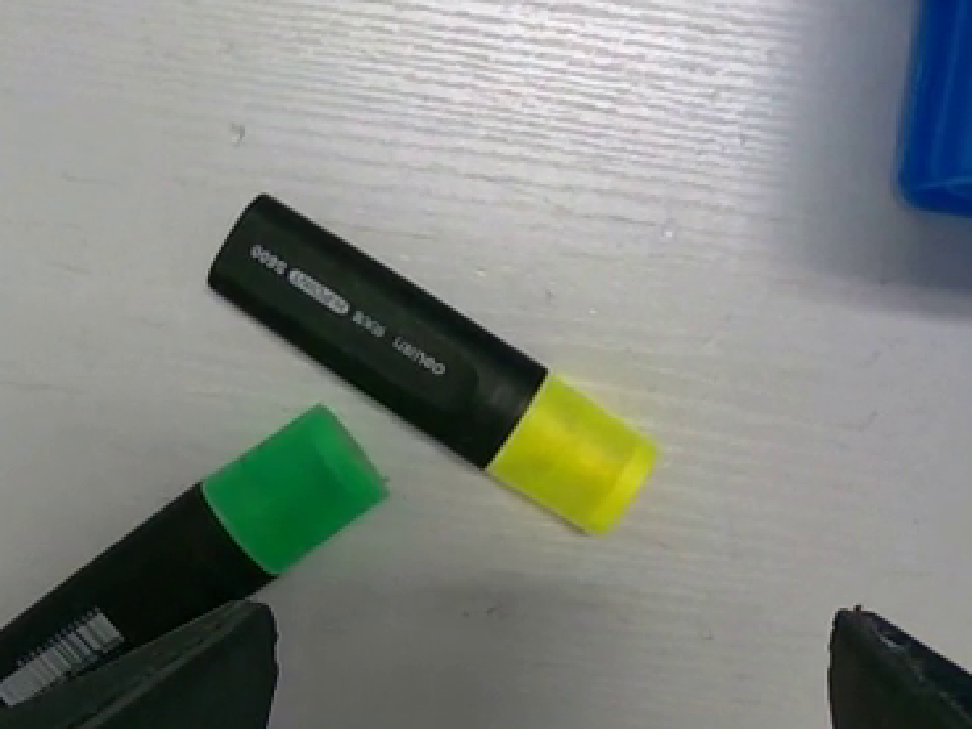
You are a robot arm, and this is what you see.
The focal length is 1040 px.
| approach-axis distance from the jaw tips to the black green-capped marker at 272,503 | 6.3 cm |
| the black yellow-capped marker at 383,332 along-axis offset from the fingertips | 8.9 cm |
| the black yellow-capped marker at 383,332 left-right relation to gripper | left |
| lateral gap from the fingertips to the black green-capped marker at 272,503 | left: 6.3 cm |
